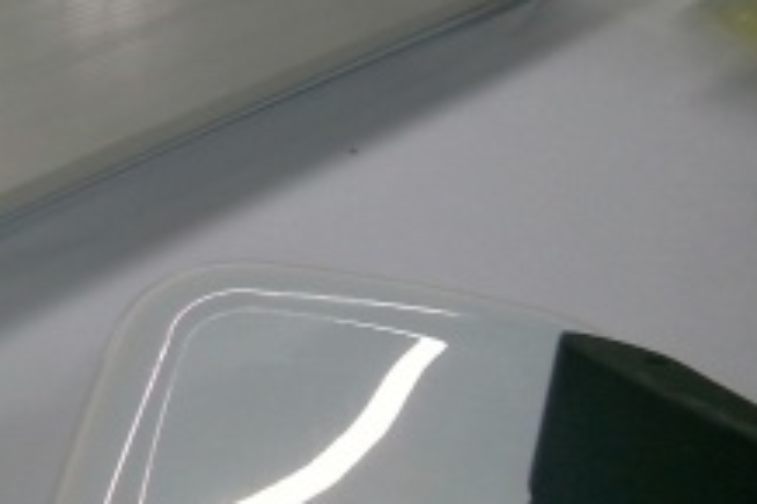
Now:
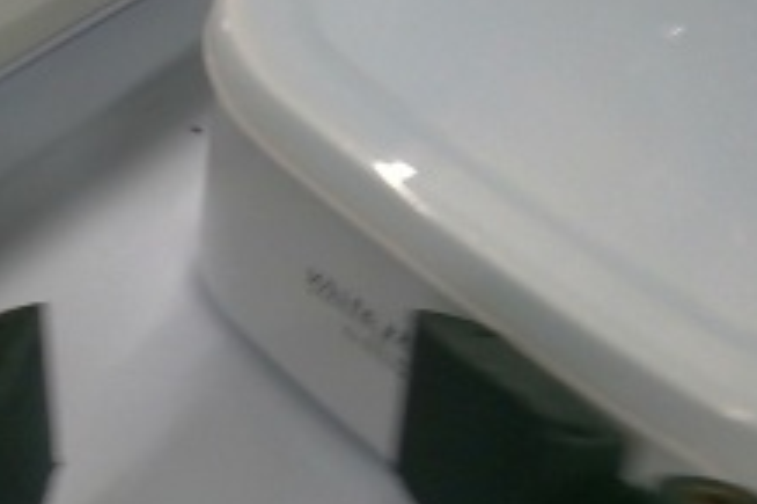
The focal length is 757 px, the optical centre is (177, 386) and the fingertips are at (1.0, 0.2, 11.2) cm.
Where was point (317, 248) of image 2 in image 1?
[439, 163]
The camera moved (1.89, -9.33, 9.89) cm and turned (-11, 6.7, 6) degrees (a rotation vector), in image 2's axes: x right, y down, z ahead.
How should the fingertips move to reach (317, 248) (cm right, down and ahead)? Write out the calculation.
Same point in image 1: (439, 163)
Lens distortion: small
Without the rotation = (439, 163) rotated by (11, -6.7, -6) degrees = (327, -20)
Shift in y = -20 − 248 = -268 px
Pixels from centre = -20 − 386 = -406 px
Depth = (focal length × move down − pixels from centre × move ahead) ÷ shift = (757 × (-9.33) − (-406) × 9.89) ÷ (-268) = (-7062.81 − (-4015.34)) ÷ (-268) = -3047.47 ÷ (-268) = 11.4 cm
Right of the camera = (x − centre x) × depth ÷ focal length = (317 − 177) × 11.4 ÷ 757 = 2.1 cm
Down from the camera = (y − centre y) × depth ÷ focal length = (248 − 386) × 11.4 ÷ 757 = -2.1 cm
From the fingertips = (right, down, depth) − fingertips = (2.1, -2.1, 11.4) − (1.0, 0.2, 11.2) = (1.1, -2.3, 0.2) cm
Between the fingers? no
